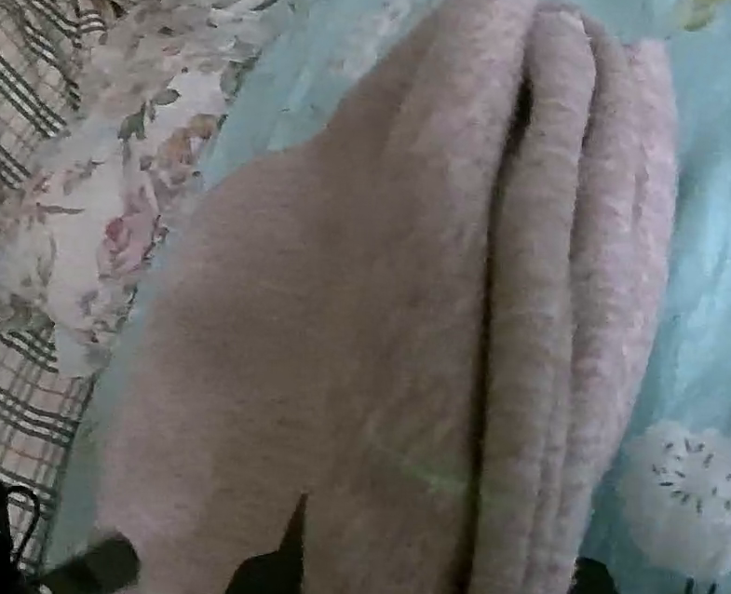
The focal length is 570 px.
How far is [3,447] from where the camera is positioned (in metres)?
0.537

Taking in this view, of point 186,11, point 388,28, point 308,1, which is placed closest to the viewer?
point 388,28

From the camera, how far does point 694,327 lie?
0.110 metres

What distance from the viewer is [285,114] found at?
380 millimetres

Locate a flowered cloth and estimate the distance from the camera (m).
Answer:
[102,197], 0.570 m

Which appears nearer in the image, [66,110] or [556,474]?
[556,474]

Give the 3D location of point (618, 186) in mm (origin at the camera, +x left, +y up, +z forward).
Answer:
(-44, 21, 94)

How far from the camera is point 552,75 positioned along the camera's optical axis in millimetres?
101

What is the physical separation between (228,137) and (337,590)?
47.0cm

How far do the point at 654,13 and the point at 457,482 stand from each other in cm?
16.7

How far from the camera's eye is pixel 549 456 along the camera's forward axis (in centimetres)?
7.6

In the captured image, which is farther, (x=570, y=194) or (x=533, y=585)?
(x=570, y=194)

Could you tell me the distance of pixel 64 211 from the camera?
1.864ft

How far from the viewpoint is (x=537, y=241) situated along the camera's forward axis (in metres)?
0.086

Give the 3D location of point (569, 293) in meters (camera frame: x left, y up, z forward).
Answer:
(-0.032, 0.001, 0.086)

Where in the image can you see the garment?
(428,263)

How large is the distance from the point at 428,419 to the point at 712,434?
6.3 cm

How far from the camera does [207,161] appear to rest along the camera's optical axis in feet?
1.723
